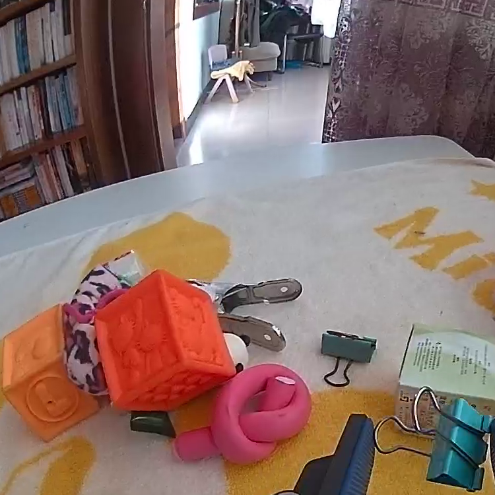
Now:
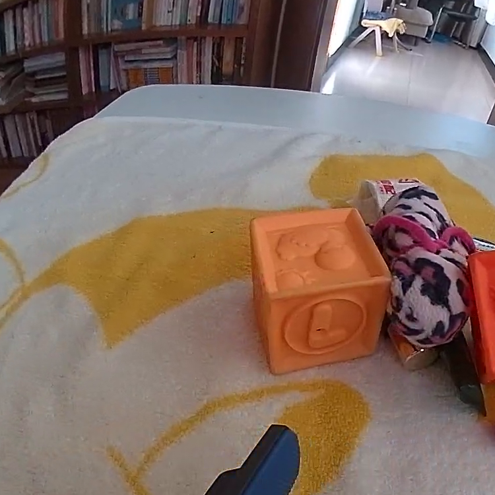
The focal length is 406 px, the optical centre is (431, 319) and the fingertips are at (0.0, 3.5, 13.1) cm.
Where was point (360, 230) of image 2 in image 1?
[58, 319]
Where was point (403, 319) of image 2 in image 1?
[72, 380]
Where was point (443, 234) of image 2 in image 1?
[100, 303]
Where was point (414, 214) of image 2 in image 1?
[79, 296]
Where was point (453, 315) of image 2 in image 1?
[95, 367]
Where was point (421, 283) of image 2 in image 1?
[76, 349]
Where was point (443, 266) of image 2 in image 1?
[86, 331]
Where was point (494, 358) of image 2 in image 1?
[115, 393]
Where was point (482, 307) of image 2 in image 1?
[103, 354]
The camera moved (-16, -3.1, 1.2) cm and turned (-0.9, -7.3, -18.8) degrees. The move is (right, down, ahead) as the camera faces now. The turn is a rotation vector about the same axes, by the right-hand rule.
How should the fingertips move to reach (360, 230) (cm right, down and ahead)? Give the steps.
In image 1: (58, 319)
Lens distortion: too large to triangulate
Estimated depth ≈ 18.4 cm
Right of the camera ≈ -3.3 cm
Down from the camera ≈ -4.2 cm
From the fingertips = (right, down, depth) − fingertips = (-3.3, -4.2, 18.4) − (0.0, 3.5, 13.1) = (-3.3, -7.7, 5.3) cm
Between the fingers? no
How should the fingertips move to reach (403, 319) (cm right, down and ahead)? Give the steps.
In image 1: (72, 380)
Lens distortion: too large to triangulate
Estimated depth ≈ 16.4 cm
Right of the camera = (x − centre x) × depth / focal length = (403 − 431) × 16.4 / 406 = -1.1 cm
Down from the camera = (y − centre y) × depth / focal length = (319 − 319) × 16.4 / 406 = 0.0 cm
From the fingertips = (right, down, depth) − fingertips = (-1.1, 0.0, 16.4) − (0.0, 3.5, 13.1) = (-1.1, -3.5, 3.3) cm
Between the fingers? no
